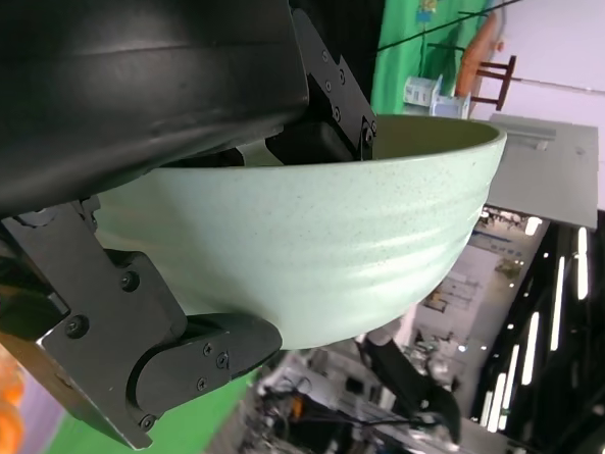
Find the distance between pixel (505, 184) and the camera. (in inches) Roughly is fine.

45 in

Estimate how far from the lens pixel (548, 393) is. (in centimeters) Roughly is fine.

569 cm

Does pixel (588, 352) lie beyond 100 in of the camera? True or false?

true

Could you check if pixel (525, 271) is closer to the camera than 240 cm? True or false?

false

